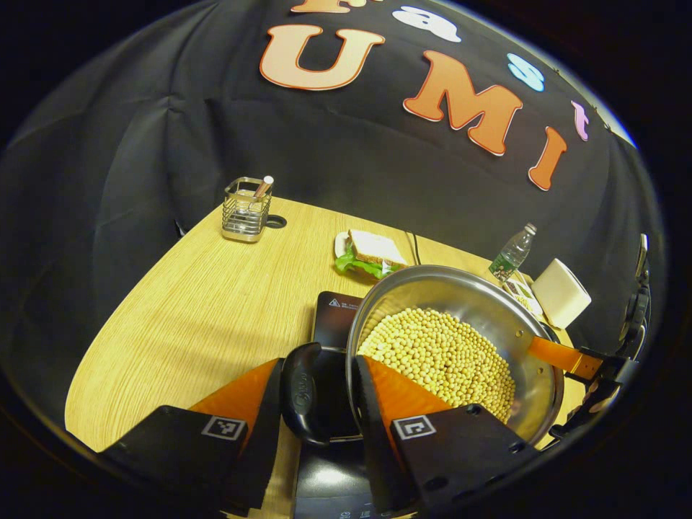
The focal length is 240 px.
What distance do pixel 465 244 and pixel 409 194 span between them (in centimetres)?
29.2

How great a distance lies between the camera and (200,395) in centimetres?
15.2

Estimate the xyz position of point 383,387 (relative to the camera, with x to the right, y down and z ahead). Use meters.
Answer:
(0.022, 0.075, 0.102)

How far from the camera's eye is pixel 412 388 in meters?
0.099

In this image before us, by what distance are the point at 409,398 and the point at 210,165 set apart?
0.699 metres

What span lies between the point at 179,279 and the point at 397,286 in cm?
28.2

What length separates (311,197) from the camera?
2.032 feet

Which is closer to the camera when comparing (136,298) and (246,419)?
(246,419)

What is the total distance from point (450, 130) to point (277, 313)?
2.125 feet

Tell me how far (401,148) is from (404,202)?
17.7 cm

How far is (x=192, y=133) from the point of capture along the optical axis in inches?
16.33

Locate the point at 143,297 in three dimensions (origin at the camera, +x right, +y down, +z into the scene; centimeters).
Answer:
(-25.5, 5.5, 20.6)

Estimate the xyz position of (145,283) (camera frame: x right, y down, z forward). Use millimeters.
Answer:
(-268, 37, 222)

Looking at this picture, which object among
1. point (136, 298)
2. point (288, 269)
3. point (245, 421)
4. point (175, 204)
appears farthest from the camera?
point (175, 204)

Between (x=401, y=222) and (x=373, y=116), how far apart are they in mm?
354

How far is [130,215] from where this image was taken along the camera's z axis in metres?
0.343

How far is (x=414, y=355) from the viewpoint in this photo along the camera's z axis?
0.206m

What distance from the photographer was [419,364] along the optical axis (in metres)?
0.199

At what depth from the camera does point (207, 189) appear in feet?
1.800

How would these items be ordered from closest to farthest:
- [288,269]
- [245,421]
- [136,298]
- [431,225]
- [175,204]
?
[245,421]
[136,298]
[288,269]
[175,204]
[431,225]

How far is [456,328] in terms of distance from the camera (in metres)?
0.255

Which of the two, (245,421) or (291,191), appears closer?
(245,421)

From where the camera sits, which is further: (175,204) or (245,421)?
(175,204)
